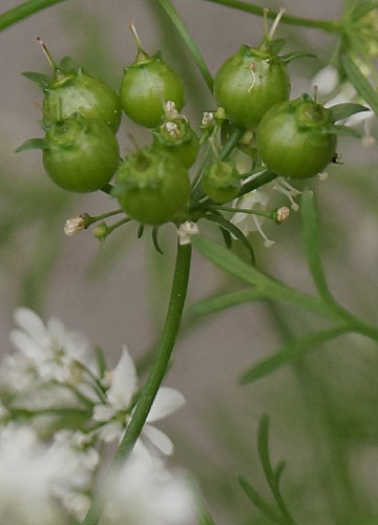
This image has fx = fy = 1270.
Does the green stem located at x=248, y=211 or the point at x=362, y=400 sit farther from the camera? point at x=362, y=400
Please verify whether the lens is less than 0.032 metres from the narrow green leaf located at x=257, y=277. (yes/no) no
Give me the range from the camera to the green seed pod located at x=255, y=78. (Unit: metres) 0.073
